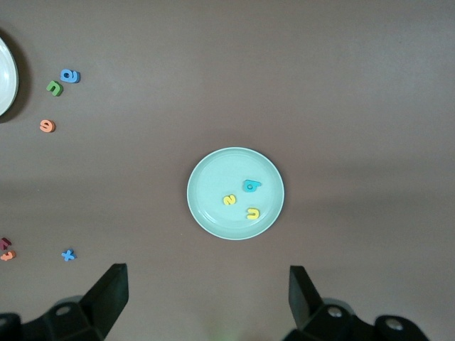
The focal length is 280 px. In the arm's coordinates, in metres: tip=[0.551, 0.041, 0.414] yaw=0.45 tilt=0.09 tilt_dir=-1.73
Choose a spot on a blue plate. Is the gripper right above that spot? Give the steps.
Blue plate: pixel (239, 172)
Where the gripper would land: (232, 162)
Offset right in the image: about 0.013 m
Offset up in the image: about -0.021 m
Image right, in the arm's axes = (cos(yaw), sin(yaw)) = (cos(0.45), sin(0.45)) = (0.900, 0.435)
Image up, in the arm's axes = (-sin(yaw), cos(yaw)) = (-0.435, 0.900)
Move = offset right * image right + offset up * image up = 0.013 * (0.900, 0.435) + (-0.021) * (-0.435, 0.900) = (0.021, -0.013) m
New position = tip + move = (0.551, 0.041) + (0.021, -0.013) = (0.572, 0.028) m
Length of the move = sqrt(0.021^2 + (-0.013)^2) = 0.025 m
Lined up (within 0.02 m)? 0.025 >= 0.02, so no
